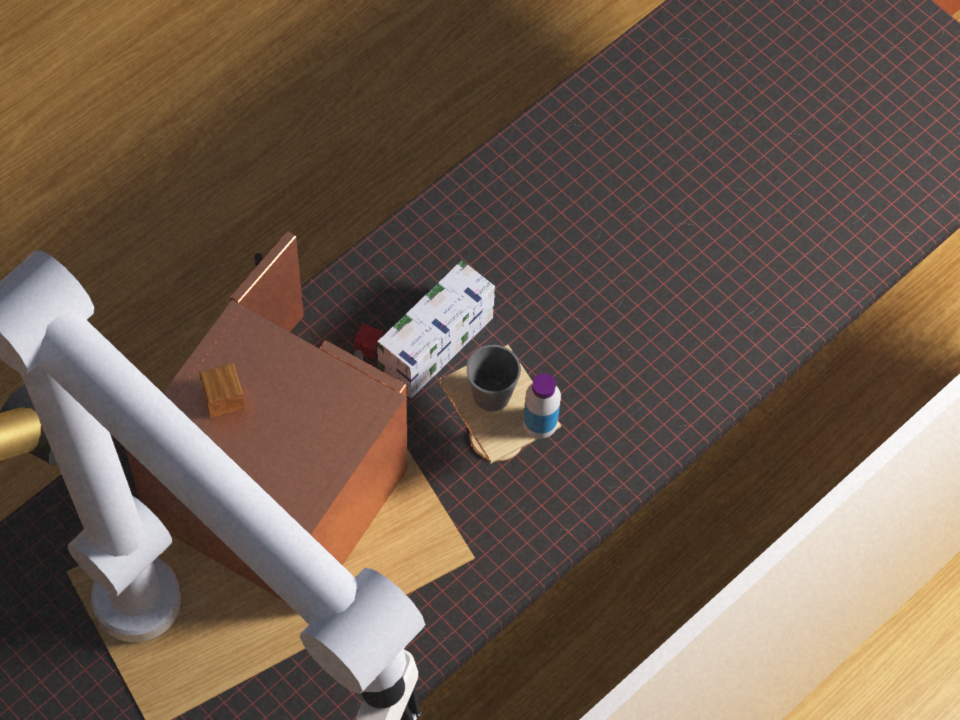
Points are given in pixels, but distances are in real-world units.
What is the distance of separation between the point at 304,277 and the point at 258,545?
1.796 metres

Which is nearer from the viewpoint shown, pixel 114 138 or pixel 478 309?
pixel 478 309

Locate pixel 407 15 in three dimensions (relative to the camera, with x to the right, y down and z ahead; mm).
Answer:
(-136, -644, 4363)

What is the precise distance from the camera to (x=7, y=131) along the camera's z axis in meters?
4.229

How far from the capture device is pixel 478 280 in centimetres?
317.4

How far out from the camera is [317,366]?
295.8 cm

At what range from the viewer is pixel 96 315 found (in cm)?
406.3

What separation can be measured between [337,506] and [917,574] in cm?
120.9

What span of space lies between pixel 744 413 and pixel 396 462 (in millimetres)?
497

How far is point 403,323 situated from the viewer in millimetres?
3142

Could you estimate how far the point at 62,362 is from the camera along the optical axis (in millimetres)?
2351

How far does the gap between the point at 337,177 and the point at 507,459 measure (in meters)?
1.182

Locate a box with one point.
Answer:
(436, 328)

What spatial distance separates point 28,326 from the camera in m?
2.338

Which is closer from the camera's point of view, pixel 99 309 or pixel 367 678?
pixel 367 678

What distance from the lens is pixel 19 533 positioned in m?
3.092

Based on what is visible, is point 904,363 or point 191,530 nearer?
point 191,530

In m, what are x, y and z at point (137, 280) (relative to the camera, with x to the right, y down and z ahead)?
(-0.601, -0.140, 4.096)
